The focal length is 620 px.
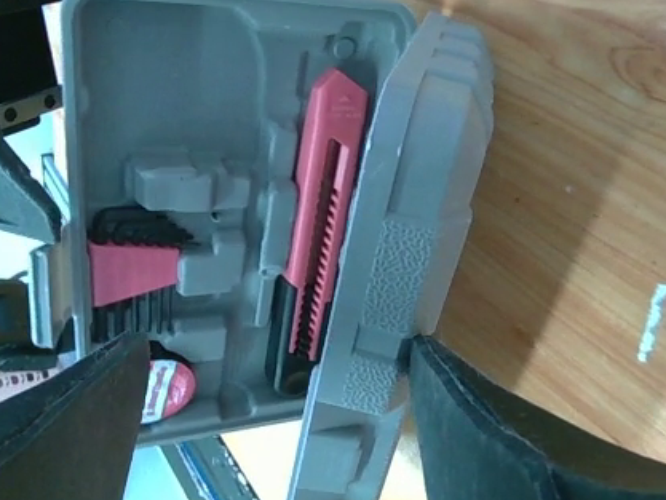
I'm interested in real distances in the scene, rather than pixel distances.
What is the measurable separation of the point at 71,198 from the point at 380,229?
0.334 feet

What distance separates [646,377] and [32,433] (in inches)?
6.87

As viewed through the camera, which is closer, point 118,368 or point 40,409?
point 40,409

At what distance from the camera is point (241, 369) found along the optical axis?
0.771 feet

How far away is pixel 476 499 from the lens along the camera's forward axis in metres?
0.092

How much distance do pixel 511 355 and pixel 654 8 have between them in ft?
0.400

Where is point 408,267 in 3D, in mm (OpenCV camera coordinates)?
(16, 4, 137)

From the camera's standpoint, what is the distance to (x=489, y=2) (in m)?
0.214

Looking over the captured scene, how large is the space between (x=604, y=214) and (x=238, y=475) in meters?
0.367

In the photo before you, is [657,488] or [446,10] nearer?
[657,488]

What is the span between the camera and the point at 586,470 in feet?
0.236

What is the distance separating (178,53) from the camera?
0.641ft

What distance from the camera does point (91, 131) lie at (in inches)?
7.41

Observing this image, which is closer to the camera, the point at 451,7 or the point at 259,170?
the point at 259,170

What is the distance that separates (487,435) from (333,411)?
0.076m

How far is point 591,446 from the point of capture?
8.3cm

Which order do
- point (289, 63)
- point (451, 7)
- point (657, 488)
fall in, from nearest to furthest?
point (657, 488) → point (289, 63) → point (451, 7)

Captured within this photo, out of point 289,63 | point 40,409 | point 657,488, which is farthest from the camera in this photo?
point 289,63

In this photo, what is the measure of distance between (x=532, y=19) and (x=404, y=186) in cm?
10.5

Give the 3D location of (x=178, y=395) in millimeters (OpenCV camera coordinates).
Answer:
(-56, 53, 222)

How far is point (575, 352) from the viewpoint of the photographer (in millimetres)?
210

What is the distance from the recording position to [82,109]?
0.185m

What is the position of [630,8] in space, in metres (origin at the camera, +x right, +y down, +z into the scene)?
(0.082, -0.067, 0.177)
